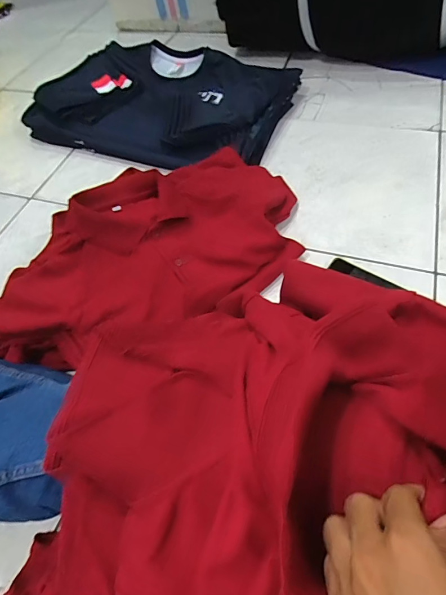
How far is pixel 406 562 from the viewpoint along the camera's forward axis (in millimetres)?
184

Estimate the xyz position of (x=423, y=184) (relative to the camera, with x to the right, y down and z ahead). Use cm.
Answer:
(37.8, -21.3, 68.7)

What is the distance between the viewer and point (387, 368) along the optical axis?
0.292 meters

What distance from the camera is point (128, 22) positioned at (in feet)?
3.794

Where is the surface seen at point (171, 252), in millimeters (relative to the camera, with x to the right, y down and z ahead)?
(-79, -70, 561)

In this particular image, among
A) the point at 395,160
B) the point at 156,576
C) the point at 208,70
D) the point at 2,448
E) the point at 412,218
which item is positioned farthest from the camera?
the point at 208,70

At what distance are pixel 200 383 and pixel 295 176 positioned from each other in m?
0.569

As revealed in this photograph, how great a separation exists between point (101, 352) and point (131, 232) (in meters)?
0.303

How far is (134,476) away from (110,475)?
0.017 m

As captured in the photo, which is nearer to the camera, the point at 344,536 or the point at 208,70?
the point at 344,536

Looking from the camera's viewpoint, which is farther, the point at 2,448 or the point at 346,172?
the point at 346,172

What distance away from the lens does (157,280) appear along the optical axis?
1.801 ft

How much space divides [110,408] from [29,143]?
0.827 m

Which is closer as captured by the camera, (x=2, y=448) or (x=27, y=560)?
(x=2, y=448)

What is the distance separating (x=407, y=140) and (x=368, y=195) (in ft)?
0.642

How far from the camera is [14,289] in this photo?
53.3cm

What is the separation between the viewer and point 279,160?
78.5 cm

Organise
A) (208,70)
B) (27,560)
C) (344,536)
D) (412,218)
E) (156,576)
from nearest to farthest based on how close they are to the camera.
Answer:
(344,536) < (156,576) < (27,560) < (412,218) < (208,70)

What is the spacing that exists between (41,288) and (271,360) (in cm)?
39.0

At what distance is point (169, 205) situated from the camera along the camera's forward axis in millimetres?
596

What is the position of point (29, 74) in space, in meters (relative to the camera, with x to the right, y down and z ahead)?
(-0.723, -0.834, 1.360)

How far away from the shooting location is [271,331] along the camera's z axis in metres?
0.311

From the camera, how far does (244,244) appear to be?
585 millimetres
